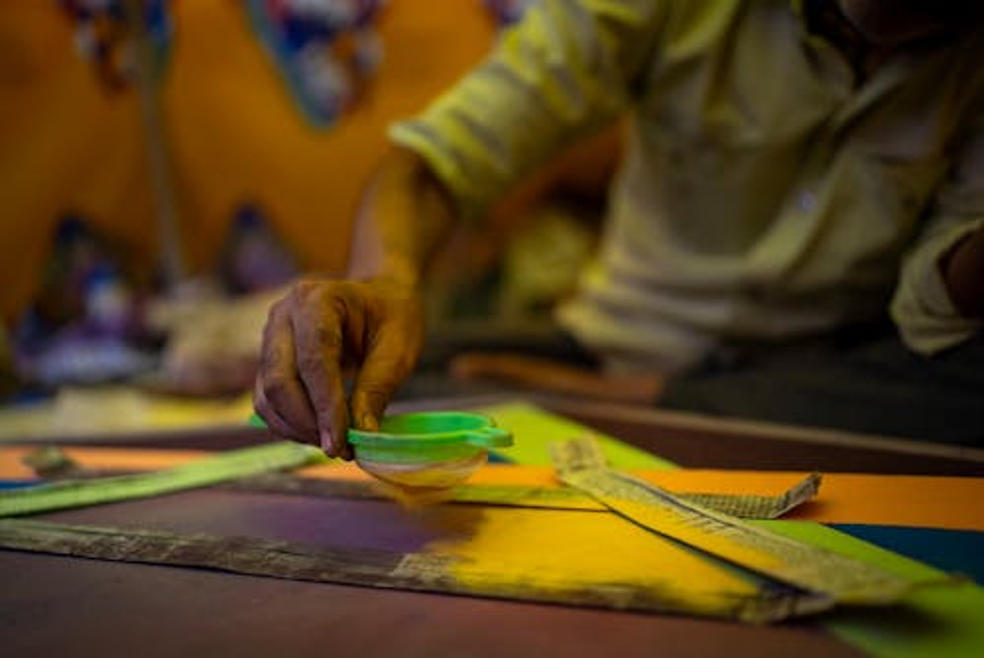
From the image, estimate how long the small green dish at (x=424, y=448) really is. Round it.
14 cm
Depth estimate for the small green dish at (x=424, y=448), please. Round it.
68 cm
